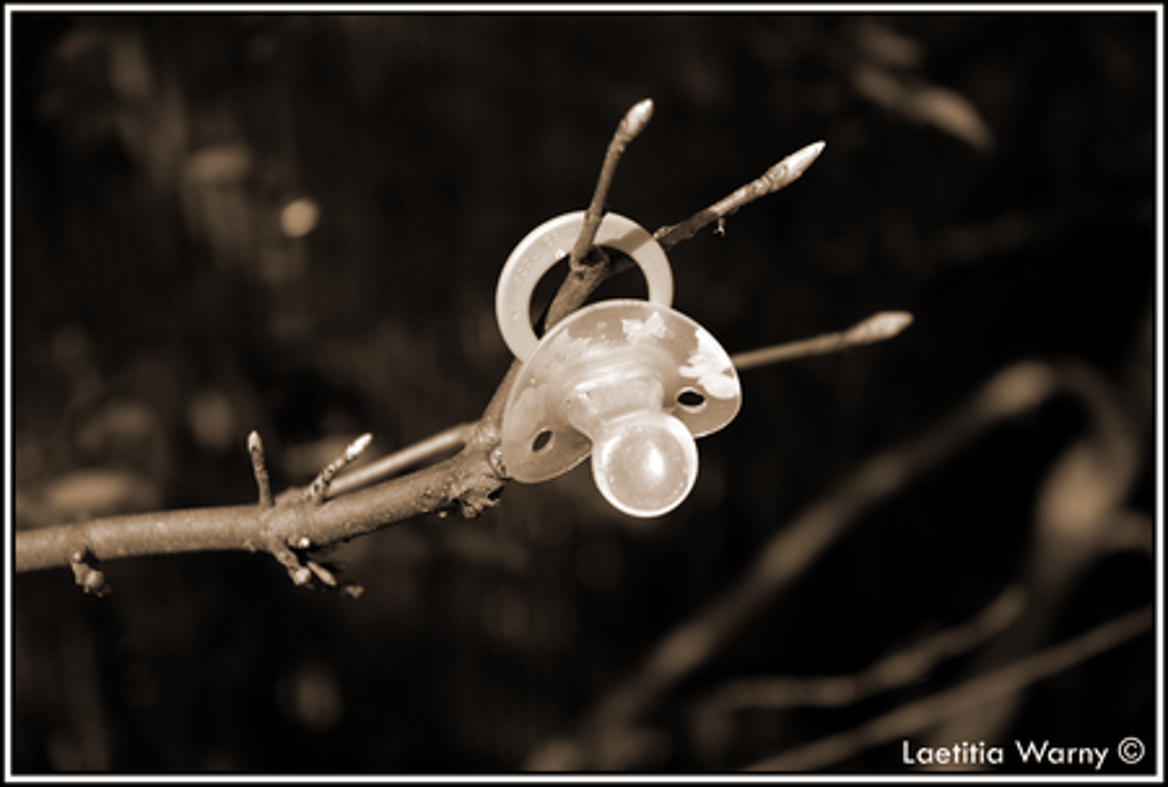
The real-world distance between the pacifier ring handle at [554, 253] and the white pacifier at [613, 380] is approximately 2.4 centimetres.
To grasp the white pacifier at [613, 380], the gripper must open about 3.8 centimetres.
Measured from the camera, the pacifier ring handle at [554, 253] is 14.5 centimetres away.
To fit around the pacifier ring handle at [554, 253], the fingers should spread 2.8 centimetres.
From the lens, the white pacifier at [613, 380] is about 14.2 centimetres away.
